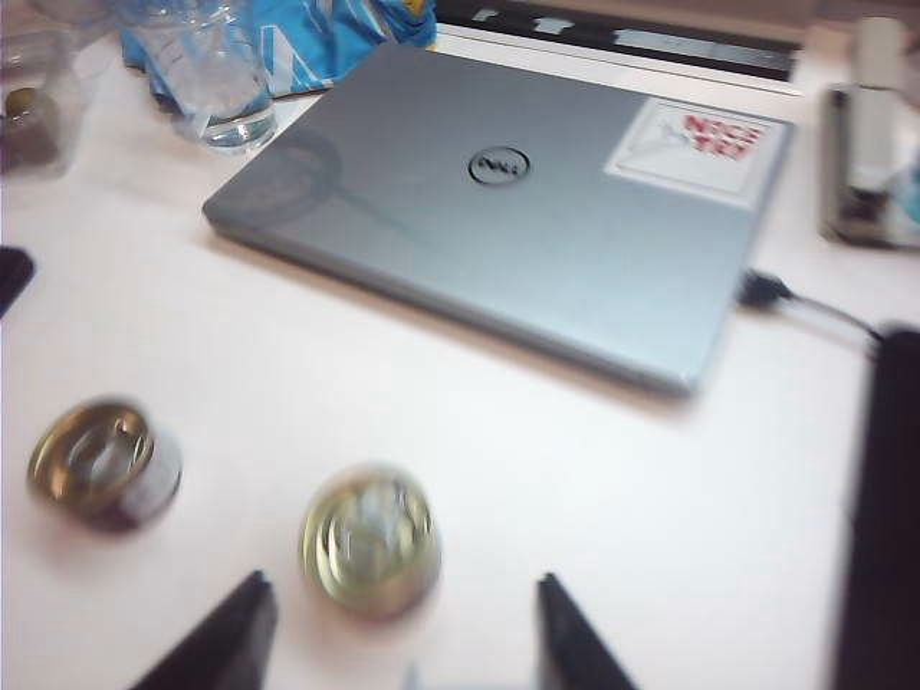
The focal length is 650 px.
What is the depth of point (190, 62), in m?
0.433
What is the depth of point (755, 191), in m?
0.386
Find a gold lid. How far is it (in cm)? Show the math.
Position in the image: (368, 545)
Edges: (322, 490), (423, 591)
Span in pixels = √((423 − 322)² + (591 − 490)²) = 143 px
Actual span ≈ 5.7 cm
Distance = focal length × actual span ÷ span in pixels = 650 × 5.7 ÷ 143 = 25.9 cm
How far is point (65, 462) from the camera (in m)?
0.293
